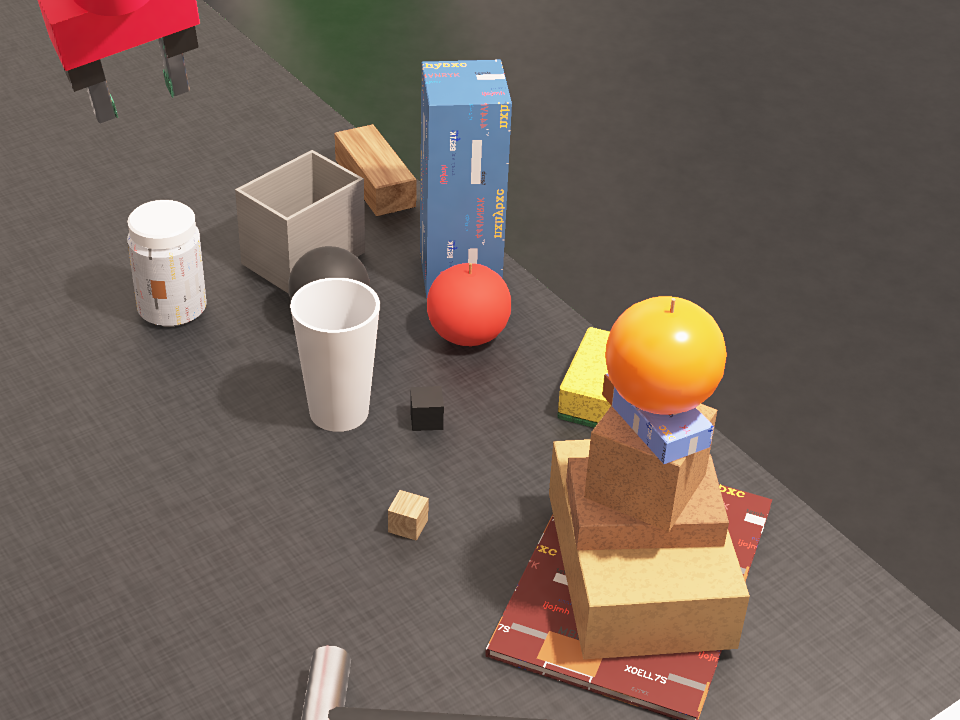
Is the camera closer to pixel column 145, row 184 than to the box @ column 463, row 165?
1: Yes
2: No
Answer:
2
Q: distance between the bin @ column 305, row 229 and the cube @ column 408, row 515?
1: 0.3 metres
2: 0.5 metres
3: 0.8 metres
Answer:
1
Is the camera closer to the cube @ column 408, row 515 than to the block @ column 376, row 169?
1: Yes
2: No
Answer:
1
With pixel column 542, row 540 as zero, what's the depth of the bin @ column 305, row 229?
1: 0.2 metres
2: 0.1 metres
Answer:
1
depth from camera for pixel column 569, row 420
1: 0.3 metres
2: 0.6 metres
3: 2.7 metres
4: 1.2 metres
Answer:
4
